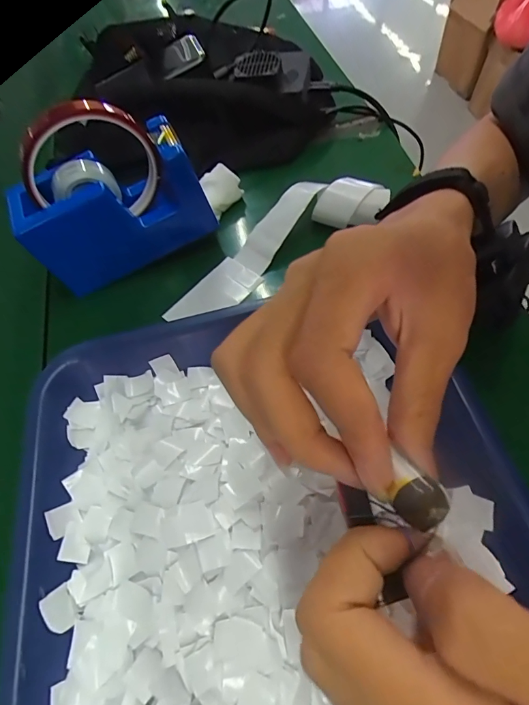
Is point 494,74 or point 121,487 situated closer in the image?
point 121,487

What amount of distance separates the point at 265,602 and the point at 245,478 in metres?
0.059

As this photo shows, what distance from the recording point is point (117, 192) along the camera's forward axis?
0.287 meters

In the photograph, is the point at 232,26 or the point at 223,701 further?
the point at 232,26

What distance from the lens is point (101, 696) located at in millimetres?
180

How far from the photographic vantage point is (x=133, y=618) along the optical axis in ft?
0.638

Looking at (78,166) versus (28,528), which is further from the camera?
(78,166)

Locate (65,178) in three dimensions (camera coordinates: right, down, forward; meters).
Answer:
(-0.137, -0.119, 0.276)

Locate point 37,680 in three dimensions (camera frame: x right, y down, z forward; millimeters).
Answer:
(-99, 143, 176)

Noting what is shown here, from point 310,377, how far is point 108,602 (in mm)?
166

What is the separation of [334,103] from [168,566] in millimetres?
433

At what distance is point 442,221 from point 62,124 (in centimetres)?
22.2

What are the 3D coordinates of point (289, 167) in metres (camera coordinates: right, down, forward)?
(0.025, -0.184, 0.400)

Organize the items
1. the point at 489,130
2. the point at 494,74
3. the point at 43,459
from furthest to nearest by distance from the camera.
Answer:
1. the point at 494,74
2. the point at 489,130
3. the point at 43,459

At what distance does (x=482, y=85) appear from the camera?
5.301ft

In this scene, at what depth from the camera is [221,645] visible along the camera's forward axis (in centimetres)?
18.2

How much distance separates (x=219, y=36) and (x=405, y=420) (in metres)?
0.417

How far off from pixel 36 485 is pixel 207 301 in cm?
16.8

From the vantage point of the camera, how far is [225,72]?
1.306ft

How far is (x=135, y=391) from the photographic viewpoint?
26.2cm

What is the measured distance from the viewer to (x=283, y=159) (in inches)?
15.49

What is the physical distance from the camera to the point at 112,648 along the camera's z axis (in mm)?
190

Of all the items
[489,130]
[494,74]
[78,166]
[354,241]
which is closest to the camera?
[354,241]
